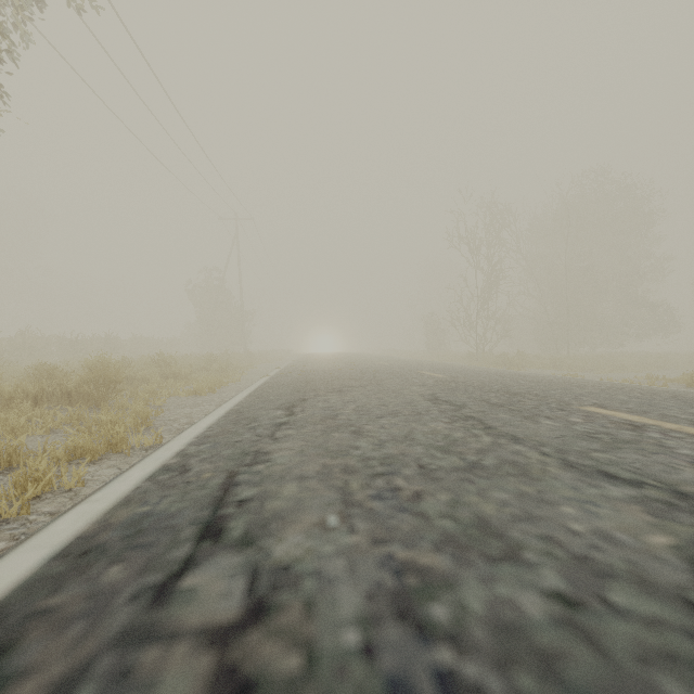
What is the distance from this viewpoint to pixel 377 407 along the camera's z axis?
3605 mm

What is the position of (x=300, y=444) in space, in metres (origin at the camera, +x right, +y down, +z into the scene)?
(-0.31, 0.66, 2.36)

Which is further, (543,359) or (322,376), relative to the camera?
(543,359)

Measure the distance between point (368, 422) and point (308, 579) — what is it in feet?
6.45

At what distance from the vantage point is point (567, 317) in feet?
70.1

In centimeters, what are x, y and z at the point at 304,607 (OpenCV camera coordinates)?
(-11, 66, 88)

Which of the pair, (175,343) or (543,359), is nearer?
(543,359)

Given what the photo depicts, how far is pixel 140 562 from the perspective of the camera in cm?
111

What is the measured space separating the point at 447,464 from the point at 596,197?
32747 mm

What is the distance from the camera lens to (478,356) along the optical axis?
66.4 ft

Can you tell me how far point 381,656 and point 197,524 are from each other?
88 cm

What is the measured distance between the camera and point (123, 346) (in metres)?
20.1

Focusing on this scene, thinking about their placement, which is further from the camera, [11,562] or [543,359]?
[543,359]

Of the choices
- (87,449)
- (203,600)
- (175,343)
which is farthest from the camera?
(175,343)

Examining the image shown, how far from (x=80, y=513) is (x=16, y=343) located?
1804 cm

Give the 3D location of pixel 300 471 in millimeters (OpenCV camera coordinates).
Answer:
(-244, 659, 1841)

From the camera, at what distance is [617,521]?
122 centimetres

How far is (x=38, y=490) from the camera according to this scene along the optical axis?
6.38 ft

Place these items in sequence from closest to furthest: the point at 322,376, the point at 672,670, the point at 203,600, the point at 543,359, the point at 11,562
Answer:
the point at 672,670 < the point at 203,600 < the point at 11,562 < the point at 322,376 < the point at 543,359

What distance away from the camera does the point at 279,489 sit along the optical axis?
1.61 meters

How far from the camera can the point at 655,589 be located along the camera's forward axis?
0.89 m

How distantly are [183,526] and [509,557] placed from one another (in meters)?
1.15
